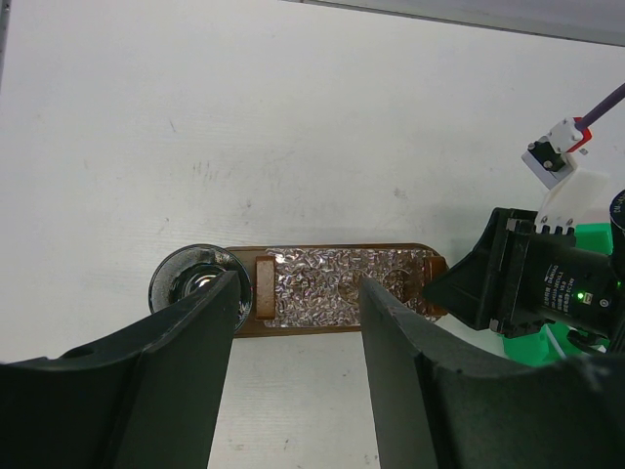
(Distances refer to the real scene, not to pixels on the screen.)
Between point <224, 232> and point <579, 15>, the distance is 61.1 centimeters.
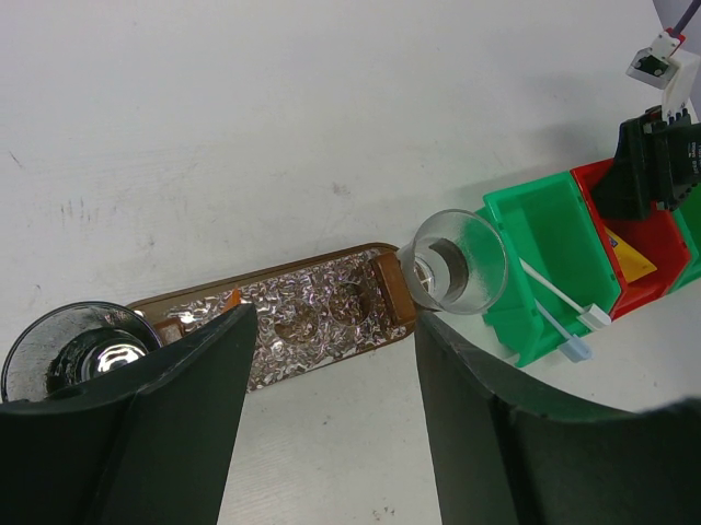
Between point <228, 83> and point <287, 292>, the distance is 25.5 centimeters.
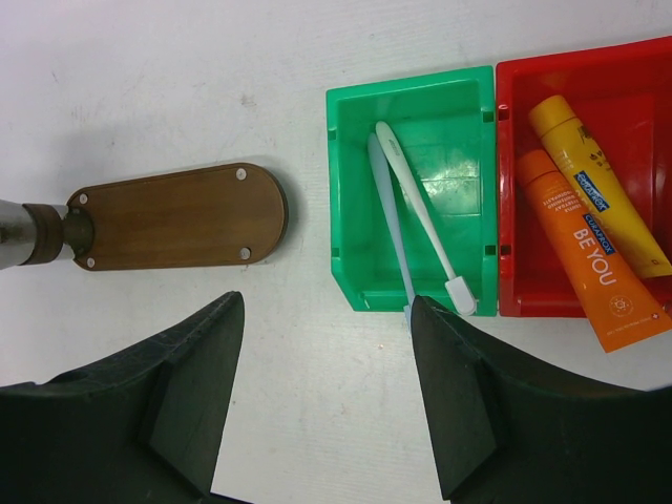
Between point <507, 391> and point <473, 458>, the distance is 2.6 centimeters.
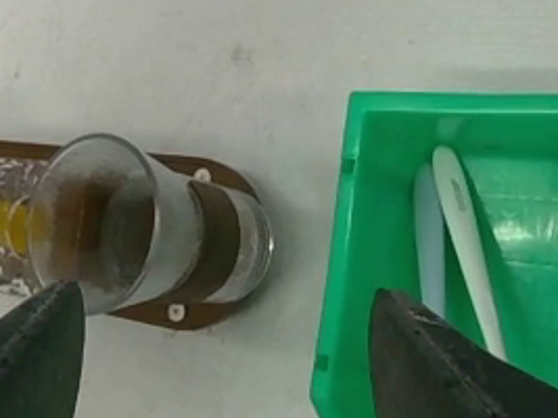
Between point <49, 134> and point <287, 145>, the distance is 19.1 centimeters.
